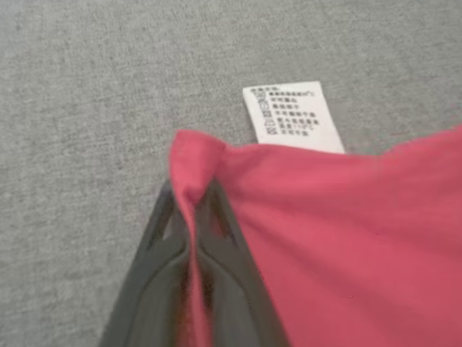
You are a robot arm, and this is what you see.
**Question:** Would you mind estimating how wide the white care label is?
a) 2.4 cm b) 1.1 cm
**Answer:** a

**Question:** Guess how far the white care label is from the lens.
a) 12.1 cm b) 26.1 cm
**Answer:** a

